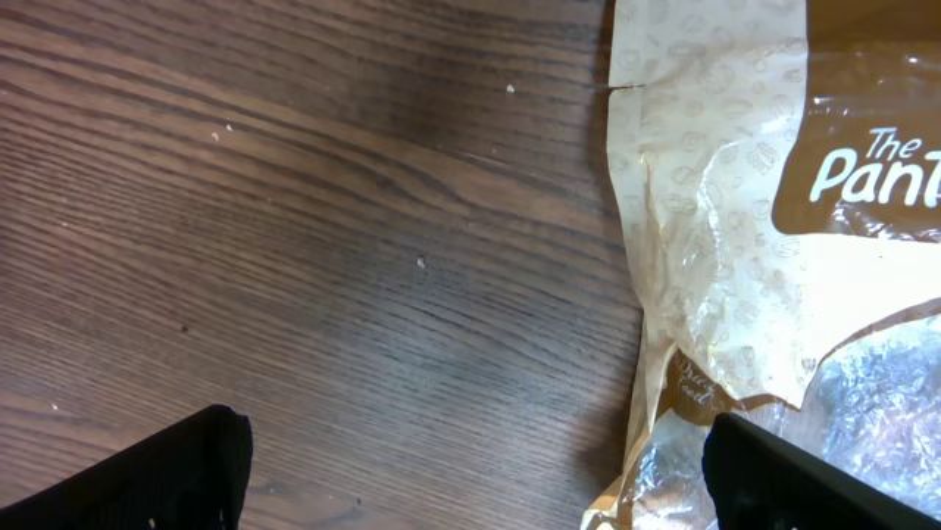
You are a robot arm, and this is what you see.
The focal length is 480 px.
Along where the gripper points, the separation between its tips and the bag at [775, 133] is 4.4cm.
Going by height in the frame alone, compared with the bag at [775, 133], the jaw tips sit lower.
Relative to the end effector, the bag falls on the right.
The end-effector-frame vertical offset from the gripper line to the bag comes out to 5.1cm up.
